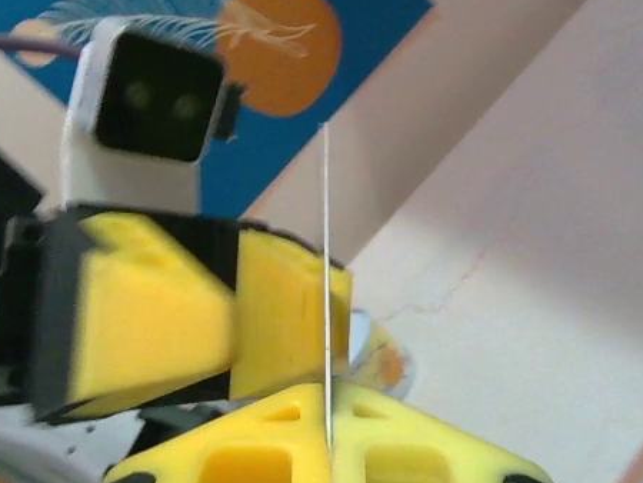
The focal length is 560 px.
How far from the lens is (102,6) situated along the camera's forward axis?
60.8 cm

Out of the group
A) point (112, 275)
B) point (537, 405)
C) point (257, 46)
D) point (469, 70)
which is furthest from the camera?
point (469, 70)

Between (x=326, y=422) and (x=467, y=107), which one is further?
(x=467, y=107)

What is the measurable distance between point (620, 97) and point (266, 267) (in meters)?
0.488

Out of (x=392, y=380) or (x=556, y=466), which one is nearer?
(x=556, y=466)

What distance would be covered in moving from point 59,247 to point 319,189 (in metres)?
0.602

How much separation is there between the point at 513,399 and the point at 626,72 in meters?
0.360

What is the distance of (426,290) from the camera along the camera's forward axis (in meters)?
0.555

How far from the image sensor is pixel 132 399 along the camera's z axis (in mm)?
132

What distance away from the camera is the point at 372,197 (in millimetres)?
766

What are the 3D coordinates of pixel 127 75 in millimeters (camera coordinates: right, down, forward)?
(-63, -54, 179)

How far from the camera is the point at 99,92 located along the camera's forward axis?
0.177 m

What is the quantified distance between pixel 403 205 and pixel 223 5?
325mm

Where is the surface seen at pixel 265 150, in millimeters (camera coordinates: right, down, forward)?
(-71, -115, 706)

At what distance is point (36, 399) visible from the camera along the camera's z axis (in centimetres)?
14.9

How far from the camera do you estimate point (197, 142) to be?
0.203 meters

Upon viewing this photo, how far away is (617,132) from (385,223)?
0.294m

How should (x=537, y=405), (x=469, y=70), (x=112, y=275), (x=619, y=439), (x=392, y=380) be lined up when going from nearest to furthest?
(x=112, y=275) → (x=619, y=439) → (x=537, y=405) → (x=392, y=380) → (x=469, y=70)

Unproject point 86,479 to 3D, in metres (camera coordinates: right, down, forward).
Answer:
(-0.168, 0.169, 0.406)

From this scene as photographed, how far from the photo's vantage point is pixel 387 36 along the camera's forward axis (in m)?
0.716

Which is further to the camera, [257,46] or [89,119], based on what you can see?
[257,46]

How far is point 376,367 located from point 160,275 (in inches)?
14.16

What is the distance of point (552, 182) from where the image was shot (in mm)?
522
